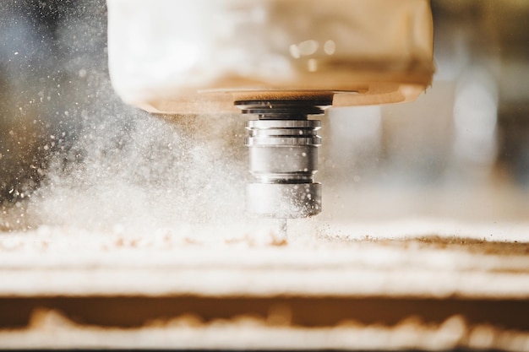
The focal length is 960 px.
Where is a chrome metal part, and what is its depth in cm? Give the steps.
Position in the image: (283, 158)
Endpoints: (282, 100), (285, 218)
Size in the image = √((285 - 282)² + (218 - 100)²) = 118 px
Real size ≈ 8.0 cm
Depth = focal length · real size / size in the image = 960 · 8.0 / 118 = 65.1 cm
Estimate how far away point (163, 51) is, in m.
0.57
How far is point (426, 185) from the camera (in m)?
0.86
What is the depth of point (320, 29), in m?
0.56
